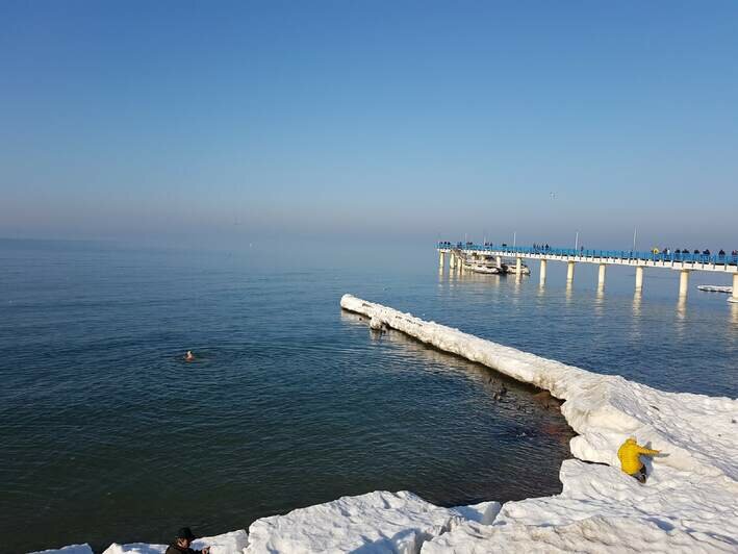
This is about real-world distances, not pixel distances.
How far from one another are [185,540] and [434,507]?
893 cm

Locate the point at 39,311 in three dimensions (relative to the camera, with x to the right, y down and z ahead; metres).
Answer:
(-35.74, 3.78, 52.69)

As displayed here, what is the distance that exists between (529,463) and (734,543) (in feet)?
30.6

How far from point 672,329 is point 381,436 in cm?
4497

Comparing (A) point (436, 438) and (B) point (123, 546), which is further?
(A) point (436, 438)

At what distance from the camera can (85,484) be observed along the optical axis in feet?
61.6

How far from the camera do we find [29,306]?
55875 mm

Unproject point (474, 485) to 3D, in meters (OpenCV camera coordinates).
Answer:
(4.17, 8.28, 19.30)

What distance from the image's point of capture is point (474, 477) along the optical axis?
65.5 feet

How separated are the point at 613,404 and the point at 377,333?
2861 centimetres

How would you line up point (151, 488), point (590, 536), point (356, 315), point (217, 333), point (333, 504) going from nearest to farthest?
point (590, 536), point (333, 504), point (151, 488), point (217, 333), point (356, 315)

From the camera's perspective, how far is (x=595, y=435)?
22.2m

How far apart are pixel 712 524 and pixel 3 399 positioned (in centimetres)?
3322

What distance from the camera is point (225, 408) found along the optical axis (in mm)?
26797

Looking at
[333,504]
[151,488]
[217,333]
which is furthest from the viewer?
[217,333]

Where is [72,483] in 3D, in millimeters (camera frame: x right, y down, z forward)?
(-11474, 7991, 18812)

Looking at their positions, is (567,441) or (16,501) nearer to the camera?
(16,501)

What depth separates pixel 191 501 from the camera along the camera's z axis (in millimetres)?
17703

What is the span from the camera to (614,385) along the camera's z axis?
88.2ft

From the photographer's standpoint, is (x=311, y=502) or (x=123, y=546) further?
(x=311, y=502)

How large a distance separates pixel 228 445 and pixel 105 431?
6393 millimetres

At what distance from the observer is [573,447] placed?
72.2 feet

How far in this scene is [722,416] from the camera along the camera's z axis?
24359mm
